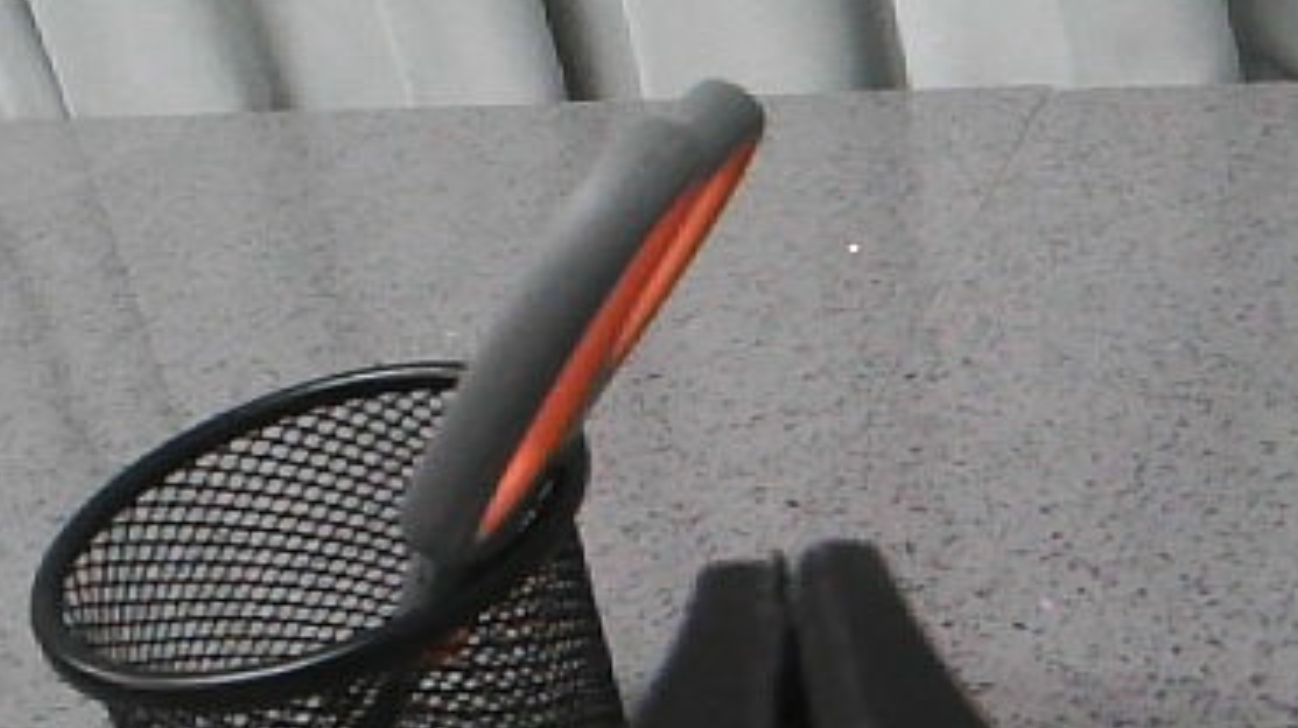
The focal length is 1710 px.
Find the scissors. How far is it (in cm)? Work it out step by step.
Position in the image: (582, 330)
Opposite edges: (416, 558), (724, 86)
Size in the image = √((724 − 416)² + (558 − 86)²) = 564 px
True size ≈ 7.1 cm
Depth = focal length × true size ÷ size in the image = 1710 × 7.1 ÷ 564 = 21.5 cm
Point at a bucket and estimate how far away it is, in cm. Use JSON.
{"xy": [334, 712], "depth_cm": 24.0}
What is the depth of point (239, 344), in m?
0.571
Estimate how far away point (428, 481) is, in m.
0.210
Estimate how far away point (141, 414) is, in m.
0.536
